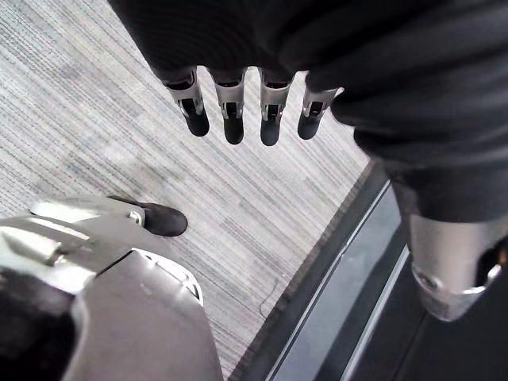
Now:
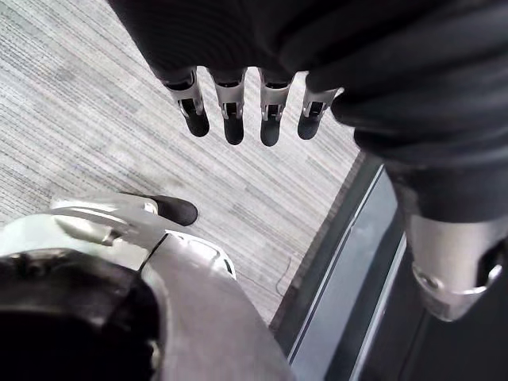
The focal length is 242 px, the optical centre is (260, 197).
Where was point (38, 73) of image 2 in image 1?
[43, 68]
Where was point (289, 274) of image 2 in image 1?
[274, 295]
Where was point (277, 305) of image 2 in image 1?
[259, 326]
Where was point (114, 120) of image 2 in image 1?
[114, 122]
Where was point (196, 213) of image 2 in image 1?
[186, 224]
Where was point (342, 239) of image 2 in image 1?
[332, 266]
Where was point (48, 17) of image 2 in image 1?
[60, 14]
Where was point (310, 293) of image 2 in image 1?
[294, 317]
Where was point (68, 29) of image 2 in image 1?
[79, 28]
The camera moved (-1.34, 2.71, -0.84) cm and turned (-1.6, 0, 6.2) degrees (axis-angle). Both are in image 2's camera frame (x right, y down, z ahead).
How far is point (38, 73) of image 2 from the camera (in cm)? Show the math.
In image 1: (43, 68)
Lens distortion: small
Corrected for the turn = (43, 68) rotated by (1.6, 0, -6.2) degrees = (27, 84)
Parallax in x = 27 - 38 = -11 px
Pixels from centre = 27 - 260 = -233 px
Depth = (focal length * move right - pixels from centre * move ahead) / parallax = (242 * (-1.34) - (-233) * (-0.84)) / (-11) = (-324.28 - 195.72) / (-11) = -520 / (-11) = 47.3 cm
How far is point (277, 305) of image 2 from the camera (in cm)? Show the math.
In image 1: (259, 326)
Lens distortion: small
Corrected for the turn = (259, 326) rotated by (1.6, 0, -6.2) degrees = (272, 317)
Parallax in y = 317 - 305 = 12 px
Pixels from centre = 317 - 197 = 120 px
Depth = (focal length * move down - pixels from centre * move ahead) / parallax = (242 * 2.71 - 120 * (-0.84)) / 12 = (655.82 - (-100.8)) / 12 = 756.62 / 12 = 63.1 cm
